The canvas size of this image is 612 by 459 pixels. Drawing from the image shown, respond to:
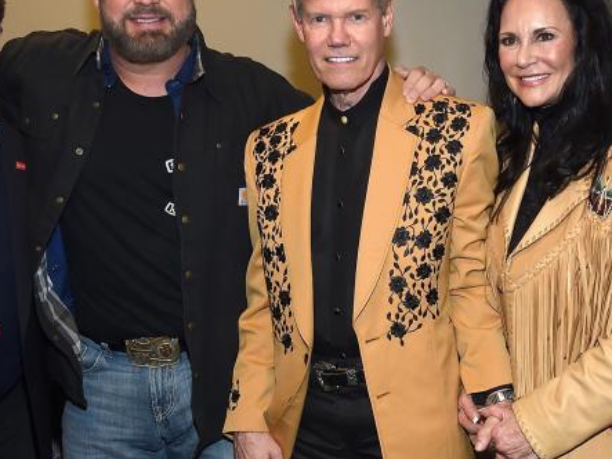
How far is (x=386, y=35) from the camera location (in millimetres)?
2260

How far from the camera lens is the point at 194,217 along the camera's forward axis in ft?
7.86

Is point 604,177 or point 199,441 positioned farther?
point 199,441

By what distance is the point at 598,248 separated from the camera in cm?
201

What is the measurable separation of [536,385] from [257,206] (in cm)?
74

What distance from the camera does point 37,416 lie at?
256 cm

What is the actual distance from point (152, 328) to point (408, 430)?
2.23 ft

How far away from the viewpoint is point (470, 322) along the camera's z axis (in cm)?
217

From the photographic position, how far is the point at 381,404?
212cm

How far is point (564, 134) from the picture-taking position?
212cm

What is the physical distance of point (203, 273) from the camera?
7.87 feet

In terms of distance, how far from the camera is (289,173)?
225cm

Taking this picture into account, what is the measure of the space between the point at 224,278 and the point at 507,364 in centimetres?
71

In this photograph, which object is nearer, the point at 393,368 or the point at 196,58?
the point at 393,368

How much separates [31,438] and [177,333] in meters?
0.50

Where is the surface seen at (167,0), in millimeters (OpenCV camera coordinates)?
(-326, -543, 2417)

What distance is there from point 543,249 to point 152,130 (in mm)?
981

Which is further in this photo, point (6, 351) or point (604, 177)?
point (6, 351)

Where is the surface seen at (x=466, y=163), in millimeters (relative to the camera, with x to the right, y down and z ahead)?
(340, -139, 2117)

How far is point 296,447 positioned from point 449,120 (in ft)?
2.62

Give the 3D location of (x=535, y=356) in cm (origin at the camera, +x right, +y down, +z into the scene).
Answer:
(49, 27, 214)
